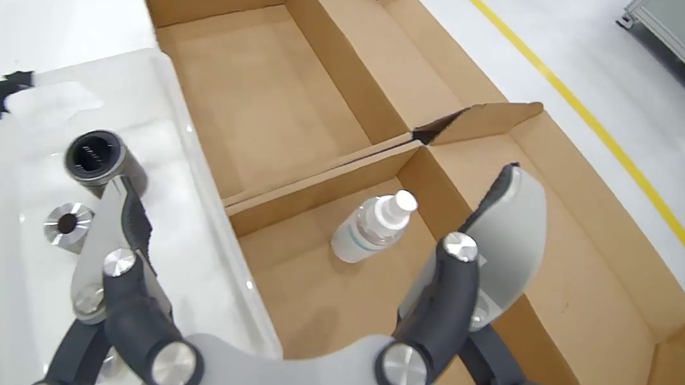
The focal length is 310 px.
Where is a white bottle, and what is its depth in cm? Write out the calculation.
Position in the image: (370, 227)
Opposite edges: (358, 208), (392, 245)
Size in the image = √((392 - 358)² + (245 - 208)²) = 50 px
True size ≈ 3.8 cm
Distance = focal length × true size / size in the image = 310 × 3.8 / 50 = 23.6 cm
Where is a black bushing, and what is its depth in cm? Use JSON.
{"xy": [93, 159], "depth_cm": 27.7}
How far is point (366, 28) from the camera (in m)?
0.434
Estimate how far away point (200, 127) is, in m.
0.364
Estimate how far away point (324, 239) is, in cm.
32.1
